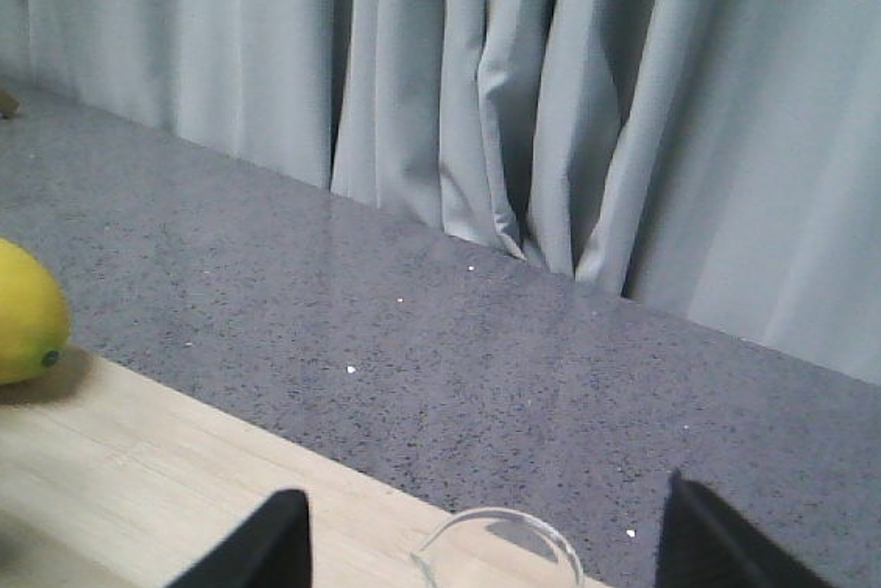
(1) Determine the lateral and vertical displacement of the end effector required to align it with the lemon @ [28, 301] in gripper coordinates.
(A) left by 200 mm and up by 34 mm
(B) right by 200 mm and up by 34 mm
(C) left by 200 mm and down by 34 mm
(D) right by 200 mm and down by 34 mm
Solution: (C)
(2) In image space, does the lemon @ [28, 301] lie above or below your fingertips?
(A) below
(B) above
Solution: (B)
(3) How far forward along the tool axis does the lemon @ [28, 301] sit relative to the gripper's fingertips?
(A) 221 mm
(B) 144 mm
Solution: (A)
